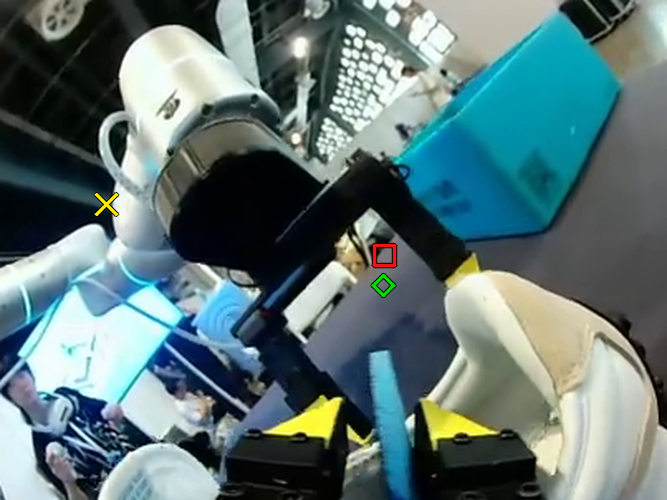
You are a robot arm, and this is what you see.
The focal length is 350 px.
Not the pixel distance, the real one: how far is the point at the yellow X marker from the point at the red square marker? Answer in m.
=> 6.934
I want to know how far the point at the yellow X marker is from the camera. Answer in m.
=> 5.848
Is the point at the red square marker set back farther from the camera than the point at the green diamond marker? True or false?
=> True.
